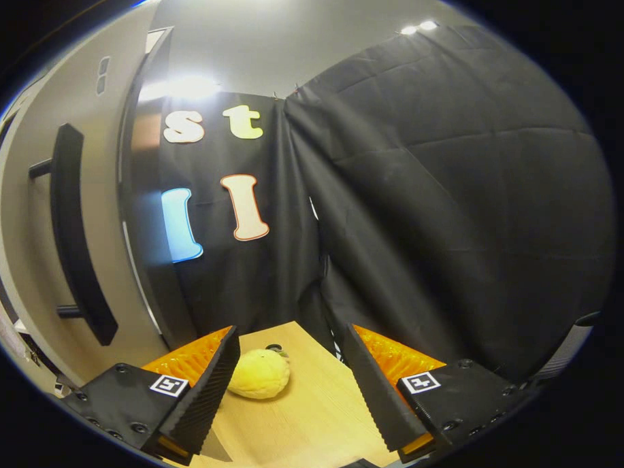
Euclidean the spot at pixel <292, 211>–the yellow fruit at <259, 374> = 74 cm
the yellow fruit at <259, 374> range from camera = 39 cm
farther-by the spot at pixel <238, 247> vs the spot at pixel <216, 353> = 69 cm
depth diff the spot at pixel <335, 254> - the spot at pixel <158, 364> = 84 cm
